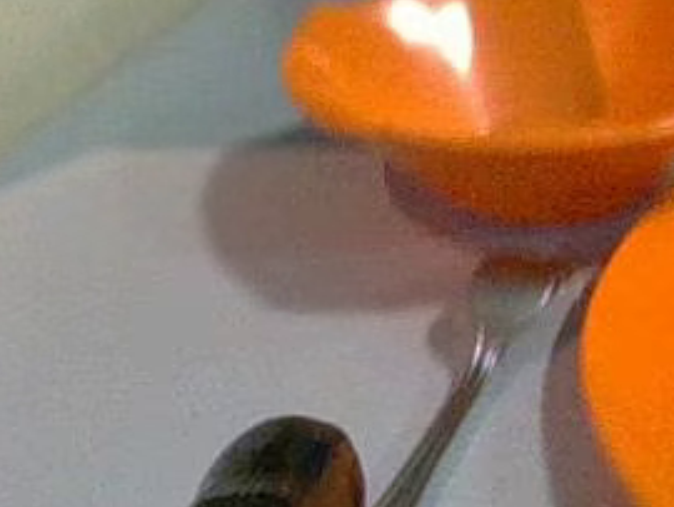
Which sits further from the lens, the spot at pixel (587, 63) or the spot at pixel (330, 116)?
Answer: the spot at pixel (587, 63)
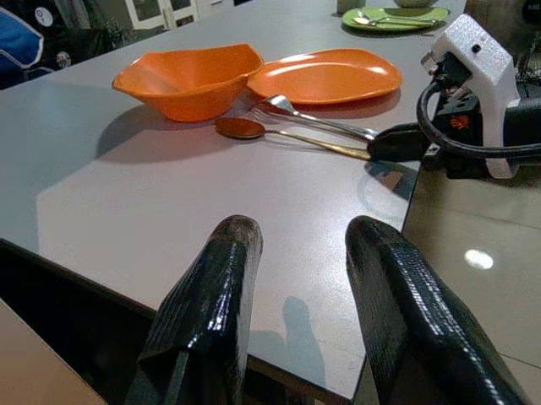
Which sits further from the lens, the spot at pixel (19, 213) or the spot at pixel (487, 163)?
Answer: the spot at pixel (19, 213)
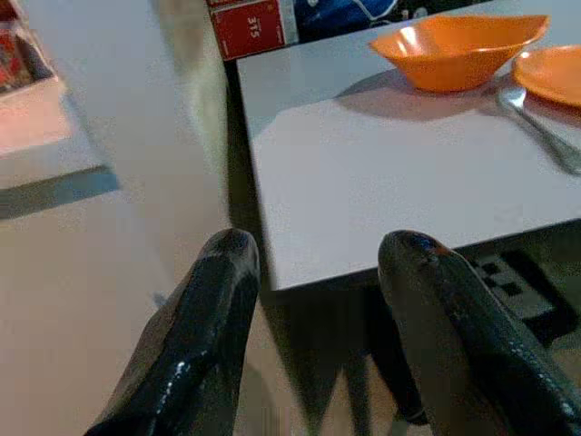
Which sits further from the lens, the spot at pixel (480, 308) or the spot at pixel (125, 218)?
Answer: the spot at pixel (125, 218)
